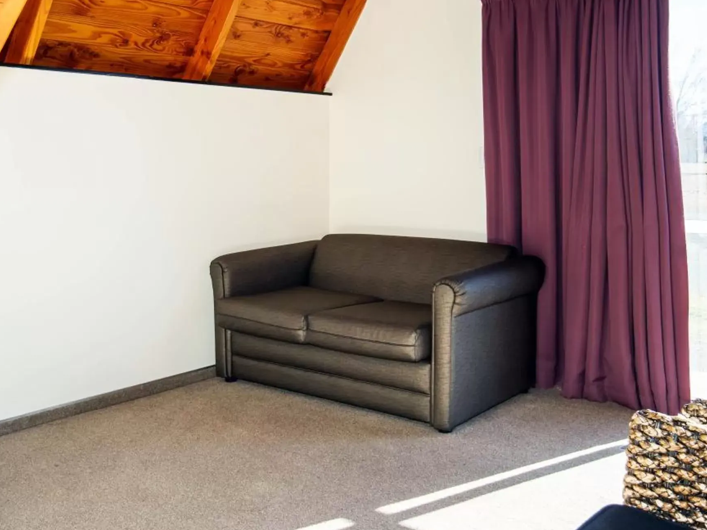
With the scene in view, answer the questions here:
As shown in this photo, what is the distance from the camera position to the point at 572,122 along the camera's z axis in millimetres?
3959

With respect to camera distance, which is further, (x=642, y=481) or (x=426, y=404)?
(x=426, y=404)

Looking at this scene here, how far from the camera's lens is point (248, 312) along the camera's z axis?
166 inches

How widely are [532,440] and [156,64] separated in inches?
110

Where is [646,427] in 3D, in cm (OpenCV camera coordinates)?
(63, 35, 172)

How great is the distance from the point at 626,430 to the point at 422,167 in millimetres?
1962

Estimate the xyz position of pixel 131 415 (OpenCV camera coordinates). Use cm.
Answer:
(-107, 73, 391)

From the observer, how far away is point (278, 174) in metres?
4.92

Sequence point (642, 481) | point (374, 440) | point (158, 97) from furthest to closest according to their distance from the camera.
point (158, 97) > point (374, 440) > point (642, 481)

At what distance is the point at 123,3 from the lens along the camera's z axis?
397 centimetres

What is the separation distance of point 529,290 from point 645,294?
548 mm

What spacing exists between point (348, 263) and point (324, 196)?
774mm

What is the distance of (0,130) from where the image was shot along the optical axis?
3549mm

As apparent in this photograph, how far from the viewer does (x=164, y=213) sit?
430 cm

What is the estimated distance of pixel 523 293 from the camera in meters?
3.96

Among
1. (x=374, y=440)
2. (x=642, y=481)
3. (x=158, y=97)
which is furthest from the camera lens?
(x=158, y=97)

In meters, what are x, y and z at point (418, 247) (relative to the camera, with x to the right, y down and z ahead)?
(0.36, -0.10, 4.43)

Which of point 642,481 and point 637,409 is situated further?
point 637,409

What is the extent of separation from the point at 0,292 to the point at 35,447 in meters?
0.71

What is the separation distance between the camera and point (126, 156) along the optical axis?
13.4ft

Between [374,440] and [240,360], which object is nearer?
[374,440]

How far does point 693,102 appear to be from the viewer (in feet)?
12.5

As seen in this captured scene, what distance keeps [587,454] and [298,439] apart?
48.2 inches
